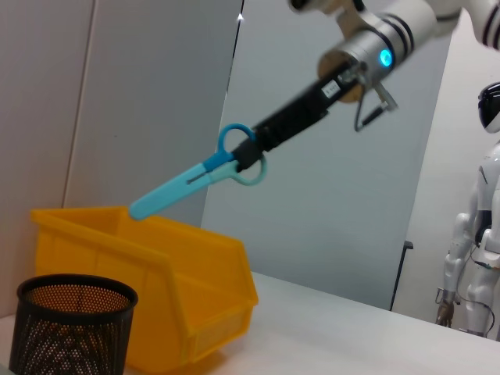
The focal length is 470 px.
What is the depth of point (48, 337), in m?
0.311
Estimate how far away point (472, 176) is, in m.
2.443
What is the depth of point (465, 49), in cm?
245.7
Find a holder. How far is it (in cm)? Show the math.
Pixel: (71, 329)
Endpoints: (15, 321), (130, 332)
Span in the image = sqrt((130 - 15)^2 + (332 - 321)^2) = 116 px
Physical span: about 7.7 cm
Depth = focal length * physical span / span in the image = 470 * 7.7 / 116 = 31.2 cm
